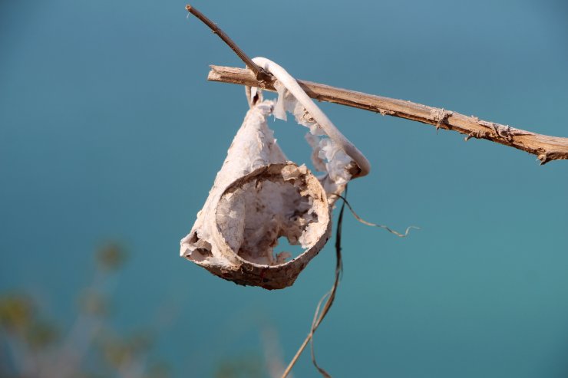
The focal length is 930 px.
**Question:** What's the depth of the thin twig at 230,44 in this frame? A rough figure will do. Tell me briefly.
**Answer:** 464 mm.

**Question:** How far is point 312,199 from where the picture was taken? A rough figure will do. Tell me briefly.
**Answer:** 471 mm.

**Question:** Tell me the distance from the camera to point 242,195. A rough figure will do. Tell me briefly.
**Answer:** Its depth is about 461 mm.

**Question:** Estimate the camera's range to point 238,221. A rough figure will do. Tell me briefly.
**Answer:** Depth: 455 mm.

**Question:** Along the viewing direction, how far away is point 266,176? A rough figure will do. Tell me briefly.
**Answer:** 465 mm, roughly.

**Question:** Point 312,199 to the thin twig at 230,44, how far? A rough figure will do. Tell me briefly.
**Answer:** My estimate is 88 mm.

